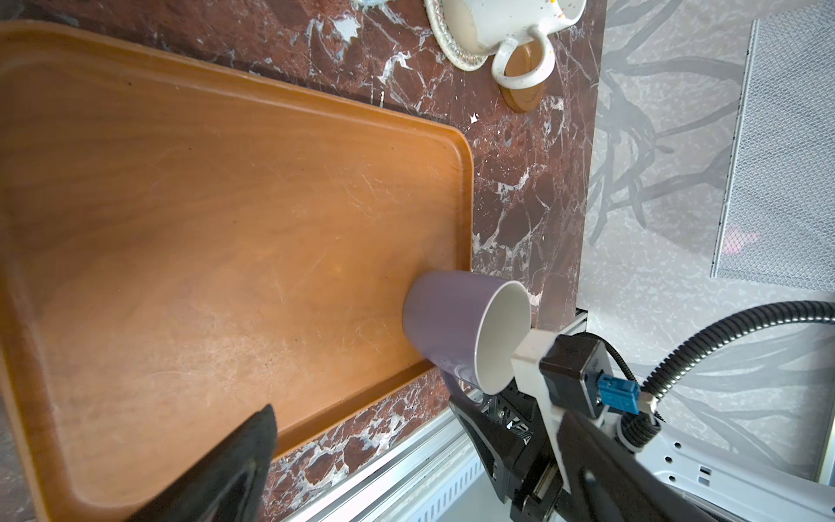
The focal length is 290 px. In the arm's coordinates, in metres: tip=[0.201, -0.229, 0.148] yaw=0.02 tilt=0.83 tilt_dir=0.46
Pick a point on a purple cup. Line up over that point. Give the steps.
Purple cup: at (445, 327)
Going straight down, the gripper lands at: (265, 321)
Error right in the picture ≈ 0.113 m
Error up in the picture ≈ -0.018 m
Picture right, in the arm's axes = (cos(yaw), sin(yaw)) = (cos(0.02), sin(0.02)) = (1.000, 0.020)
Picture up, in the arm's axes = (-sin(yaw), cos(yaw)) = (-0.020, 1.000)
Move = error right × picture right + error up × picture up = 0.113 × (1.000, 0.020) + (-0.018) × (-0.020, 1.000) = (0.113, -0.016) m
New position = tip + move = (0.201, -0.229) + (0.113, -0.016) = (0.314, -0.245) m
Length of the move = √(0.113² + (-0.016)²) = 0.114 m
Lined up before moving (within 0.02 m)? 0.114 ≥ 0.02, so no
